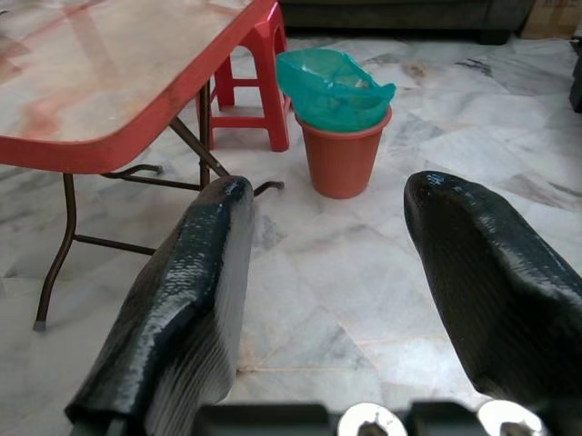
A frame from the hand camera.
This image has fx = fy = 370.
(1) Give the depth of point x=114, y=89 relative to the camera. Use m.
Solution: 0.198 m
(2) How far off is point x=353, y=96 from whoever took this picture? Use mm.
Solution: 876 mm
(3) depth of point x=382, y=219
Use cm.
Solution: 103.6 cm
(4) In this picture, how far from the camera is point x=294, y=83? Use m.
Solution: 0.912 m
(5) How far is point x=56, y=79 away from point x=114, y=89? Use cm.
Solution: 4.3 cm
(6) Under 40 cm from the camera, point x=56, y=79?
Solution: Yep
